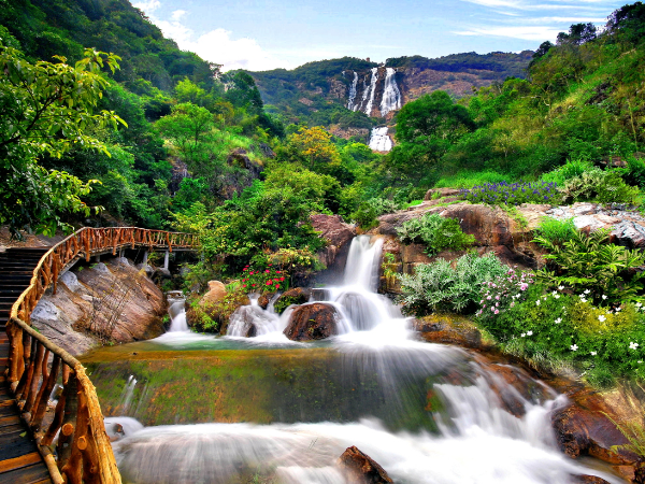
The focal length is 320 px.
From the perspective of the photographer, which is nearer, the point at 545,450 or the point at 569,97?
the point at 545,450

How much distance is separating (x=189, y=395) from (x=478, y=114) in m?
28.8

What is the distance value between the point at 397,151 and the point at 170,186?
1701cm

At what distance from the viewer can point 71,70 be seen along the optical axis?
3549mm

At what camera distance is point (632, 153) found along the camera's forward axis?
13.4m

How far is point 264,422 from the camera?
217 inches

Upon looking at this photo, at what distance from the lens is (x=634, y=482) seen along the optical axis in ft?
14.5

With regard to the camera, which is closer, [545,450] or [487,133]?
[545,450]

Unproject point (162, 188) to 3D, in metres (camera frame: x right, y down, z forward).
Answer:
(-10.57, -3.52, 21.07)

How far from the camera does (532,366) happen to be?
6.64 meters

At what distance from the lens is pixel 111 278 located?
11413 mm

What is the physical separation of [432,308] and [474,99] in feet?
88.7

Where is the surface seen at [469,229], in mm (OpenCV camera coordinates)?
(5593, -471, 12227)

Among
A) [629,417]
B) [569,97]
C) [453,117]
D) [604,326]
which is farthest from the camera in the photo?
[453,117]

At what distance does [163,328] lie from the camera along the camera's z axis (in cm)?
1117

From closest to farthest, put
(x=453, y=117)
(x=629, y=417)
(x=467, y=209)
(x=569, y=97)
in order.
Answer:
1. (x=629, y=417)
2. (x=467, y=209)
3. (x=569, y=97)
4. (x=453, y=117)

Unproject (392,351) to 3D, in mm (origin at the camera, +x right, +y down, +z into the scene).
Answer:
(1662, 2576, 7557)

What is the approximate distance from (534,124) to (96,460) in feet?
80.3

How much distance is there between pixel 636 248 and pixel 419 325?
5495 millimetres

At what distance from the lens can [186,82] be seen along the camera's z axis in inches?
1307

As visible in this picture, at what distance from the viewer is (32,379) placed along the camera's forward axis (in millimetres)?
3824

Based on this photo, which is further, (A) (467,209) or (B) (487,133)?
(B) (487,133)

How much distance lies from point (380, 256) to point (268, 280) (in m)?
4.78
